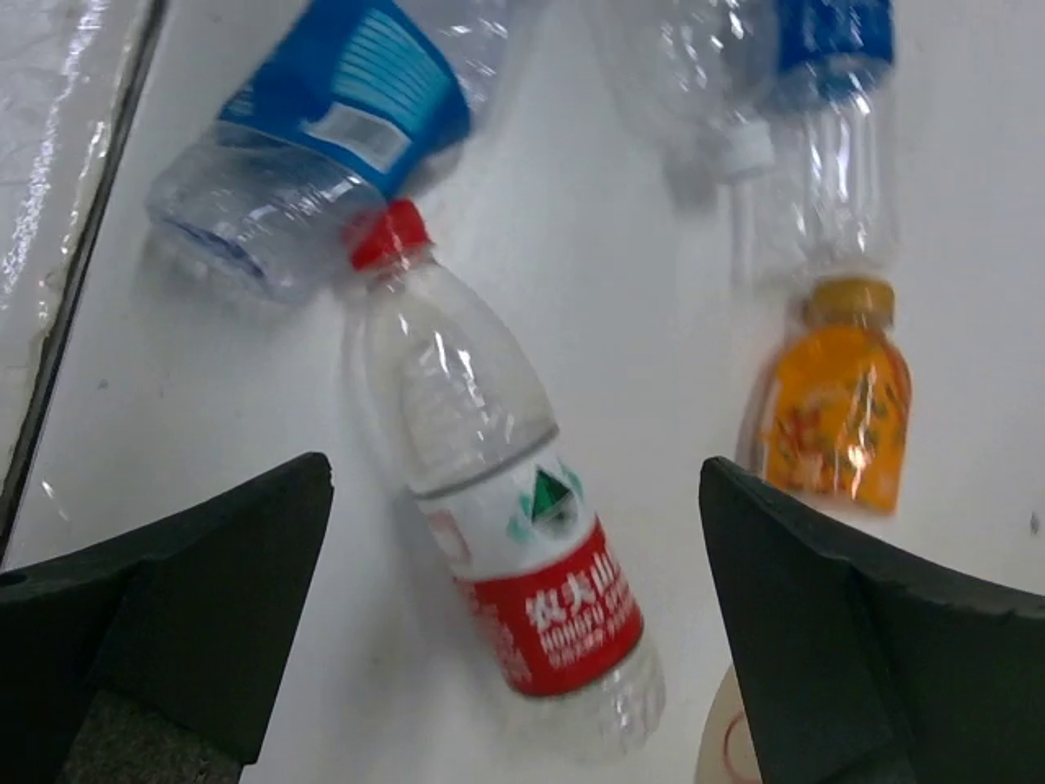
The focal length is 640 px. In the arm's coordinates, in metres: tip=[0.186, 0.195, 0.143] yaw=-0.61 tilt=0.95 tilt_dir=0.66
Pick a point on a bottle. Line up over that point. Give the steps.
Bottle: pixel (466, 417)
Going straight down, the gripper lands at: (428, 445)
Error right in the image ≈ 0.013 m
Error up in the image ≈ 0.011 m
Image right, in the arm's axes = (cos(yaw), sin(yaw)) = (cos(-0.61), sin(-0.61)) = (0.820, -0.573)
Image up, in the arm's axes = (-sin(yaw), cos(yaw)) = (0.573, 0.820)
Move = error right × image right + error up × image up = 0.013 × (0.820, -0.573) + 0.011 × (0.573, 0.820) = (0.017, 0.002) m
Target = tip + move = (0.186, 0.195) + (0.017, 0.002) = (0.203, 0.197) m
Distance to move = √(0.017² + 0.002²) = 0.017 m
Already lined up (within 0.02 m)? 0.017 < 0.02, so yes
